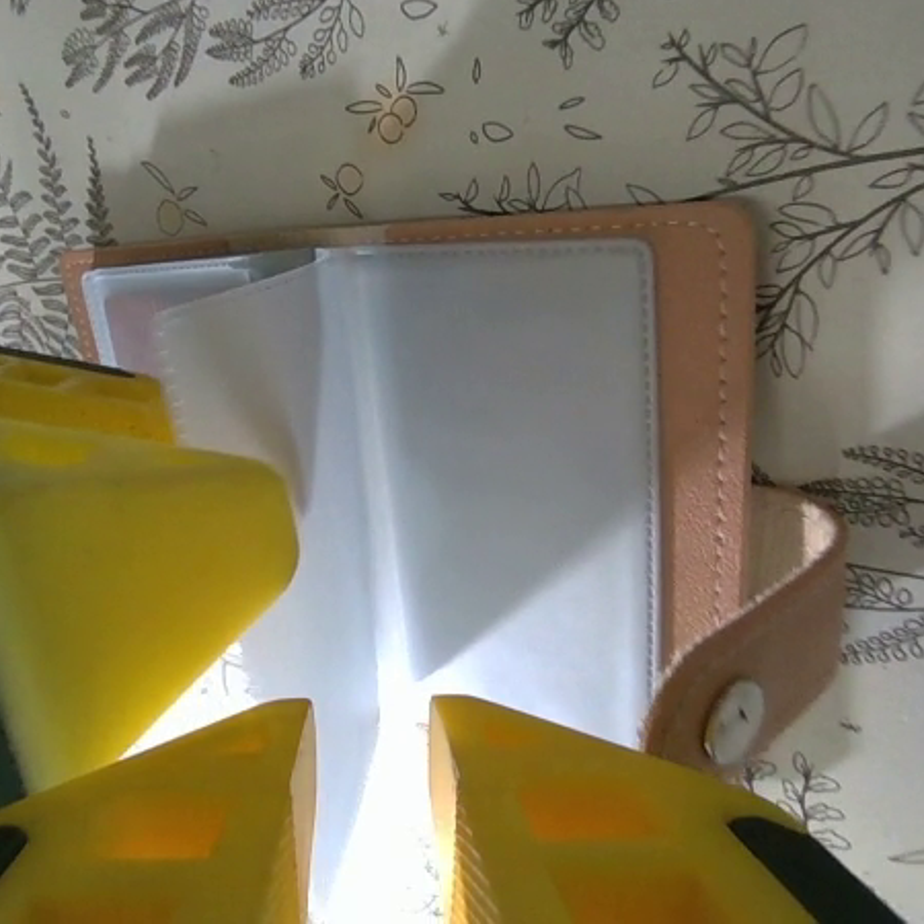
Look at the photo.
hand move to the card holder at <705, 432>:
Right by 47 millimeters / up by 24 millimeters / forward by 31 millimeters
